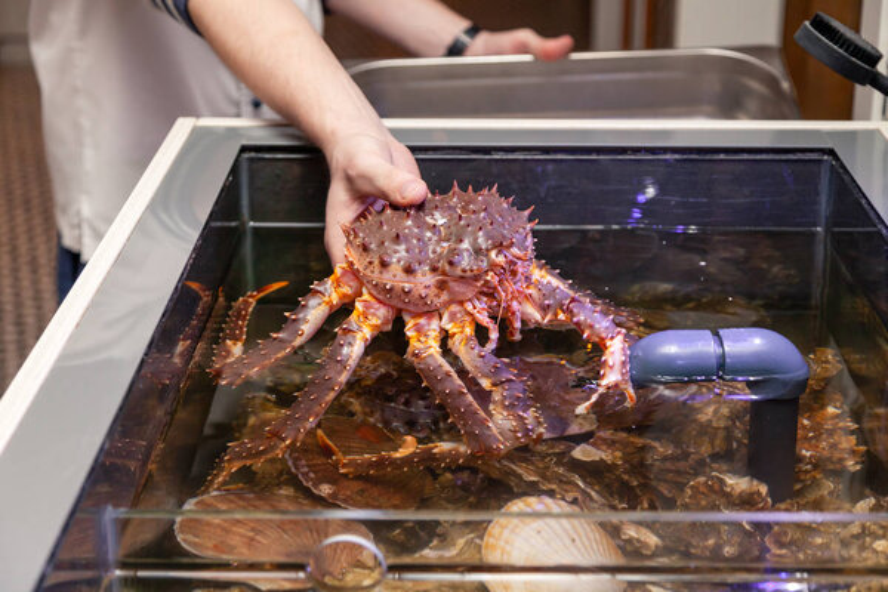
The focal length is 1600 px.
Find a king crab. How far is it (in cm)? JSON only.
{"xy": [435, 304], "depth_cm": 129.1}
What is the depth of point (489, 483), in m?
1.130
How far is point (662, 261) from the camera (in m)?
1.454
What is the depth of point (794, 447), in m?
1.154
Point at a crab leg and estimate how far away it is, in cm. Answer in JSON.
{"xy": [313, 392], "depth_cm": 122.3}
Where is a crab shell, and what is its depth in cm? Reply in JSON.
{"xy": [435, 247], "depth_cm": 128.1}
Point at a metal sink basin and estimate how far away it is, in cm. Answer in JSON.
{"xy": [585, 88], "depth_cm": 203.6}
